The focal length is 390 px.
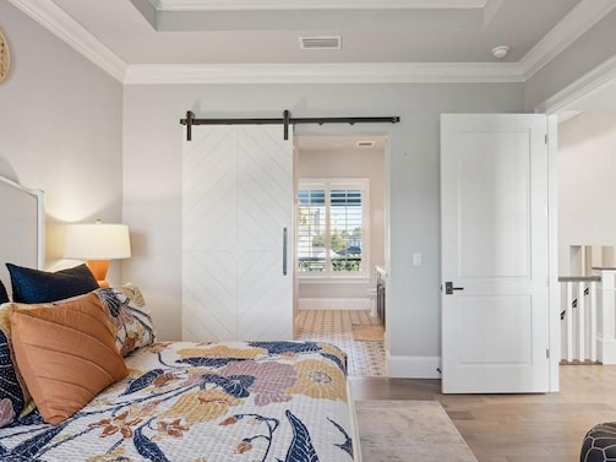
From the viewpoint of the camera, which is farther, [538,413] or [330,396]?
[538,413]

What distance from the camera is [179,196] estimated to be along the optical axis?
12.0 feet

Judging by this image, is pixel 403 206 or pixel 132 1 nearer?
pixel 132 1

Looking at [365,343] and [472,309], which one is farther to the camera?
[365,343]

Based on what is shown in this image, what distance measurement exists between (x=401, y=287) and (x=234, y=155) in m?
1.94

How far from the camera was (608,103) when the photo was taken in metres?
3.05

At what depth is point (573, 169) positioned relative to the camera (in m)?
4.67

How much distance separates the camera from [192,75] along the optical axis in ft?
11.8

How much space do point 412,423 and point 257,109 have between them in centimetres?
287

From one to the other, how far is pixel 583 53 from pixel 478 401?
266 cm

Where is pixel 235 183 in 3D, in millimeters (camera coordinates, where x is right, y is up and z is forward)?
(-651, 434, 3609)

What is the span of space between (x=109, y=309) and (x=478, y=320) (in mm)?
2706

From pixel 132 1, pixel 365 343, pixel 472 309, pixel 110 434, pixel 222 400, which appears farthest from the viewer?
pixel 365 343

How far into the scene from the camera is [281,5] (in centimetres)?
288

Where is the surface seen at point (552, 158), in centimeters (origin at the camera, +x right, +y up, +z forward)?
(204, 60, 316)

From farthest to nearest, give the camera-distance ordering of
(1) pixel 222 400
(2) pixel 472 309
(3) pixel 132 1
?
1. (2) pixel 472 309
2. (3) pixel 132 1
3. (1) pixel 222 400

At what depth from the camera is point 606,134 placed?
4.43 meters

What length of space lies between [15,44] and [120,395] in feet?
7.19

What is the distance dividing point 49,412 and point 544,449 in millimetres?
2596

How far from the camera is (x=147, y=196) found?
12.0 ft

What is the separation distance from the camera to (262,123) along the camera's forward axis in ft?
11.8

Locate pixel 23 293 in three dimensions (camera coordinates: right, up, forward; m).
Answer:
(-1.28, -0.28, 1.85)

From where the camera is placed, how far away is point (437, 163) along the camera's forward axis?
139 inches
